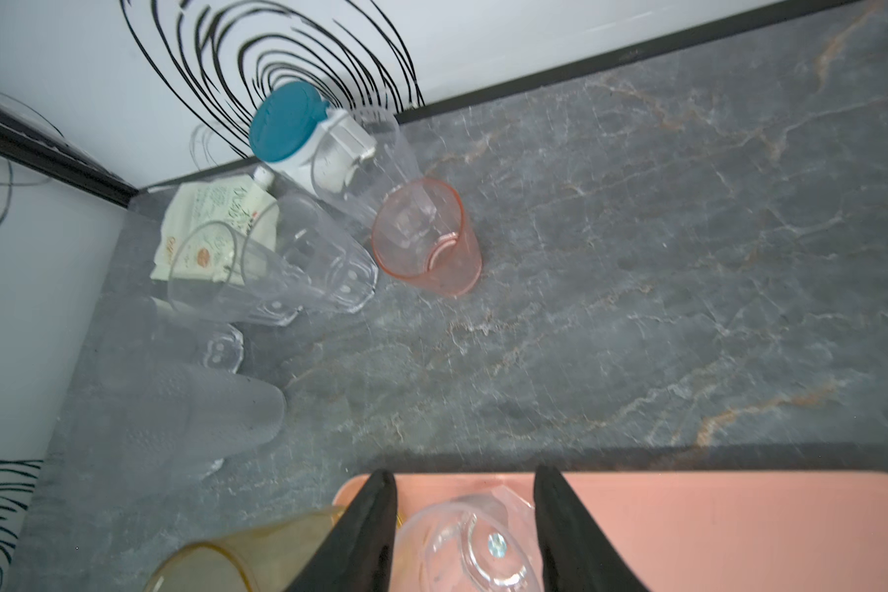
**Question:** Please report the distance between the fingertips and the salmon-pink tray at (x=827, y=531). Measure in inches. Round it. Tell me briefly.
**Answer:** Distance from the fingertips to the salmon-pink tray: 9 inches.

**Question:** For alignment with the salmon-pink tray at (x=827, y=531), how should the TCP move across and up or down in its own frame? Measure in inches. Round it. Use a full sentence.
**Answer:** Move the gripper 8 inches to the right and 4 inches down.

